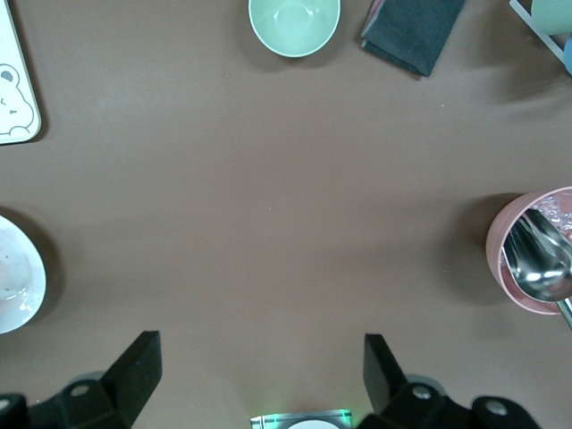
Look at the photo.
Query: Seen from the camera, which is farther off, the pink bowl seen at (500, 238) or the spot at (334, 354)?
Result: The spot at (334, 354).
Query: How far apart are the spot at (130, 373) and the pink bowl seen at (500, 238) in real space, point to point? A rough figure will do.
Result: 54 cm.
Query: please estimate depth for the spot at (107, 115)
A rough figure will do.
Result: 53 cm.
